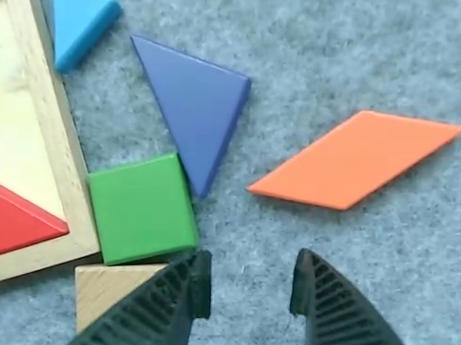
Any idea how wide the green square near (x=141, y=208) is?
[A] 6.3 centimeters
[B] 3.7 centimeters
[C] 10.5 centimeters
[B]
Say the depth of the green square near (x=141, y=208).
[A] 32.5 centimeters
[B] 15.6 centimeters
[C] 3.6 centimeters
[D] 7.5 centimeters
[B]
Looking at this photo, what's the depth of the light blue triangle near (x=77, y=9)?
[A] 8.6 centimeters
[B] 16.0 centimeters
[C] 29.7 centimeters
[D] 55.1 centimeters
[B]
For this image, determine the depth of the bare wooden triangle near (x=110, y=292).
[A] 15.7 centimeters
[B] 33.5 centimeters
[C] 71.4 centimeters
[A]
